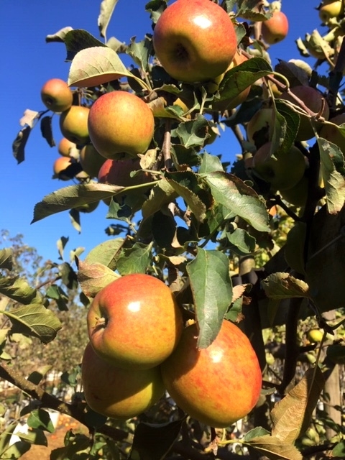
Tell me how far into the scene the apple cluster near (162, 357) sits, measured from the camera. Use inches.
Approximately 19.2 in.

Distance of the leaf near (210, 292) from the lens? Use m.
The leaf near (210, 292) sits about 0.461 m away.

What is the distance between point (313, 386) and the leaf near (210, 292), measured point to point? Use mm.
The distance is about 178 mm.

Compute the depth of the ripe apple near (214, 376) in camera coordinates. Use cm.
Around 49.2 cm.

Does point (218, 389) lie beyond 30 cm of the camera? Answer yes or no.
Yes.

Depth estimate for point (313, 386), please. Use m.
0.575 m or so.

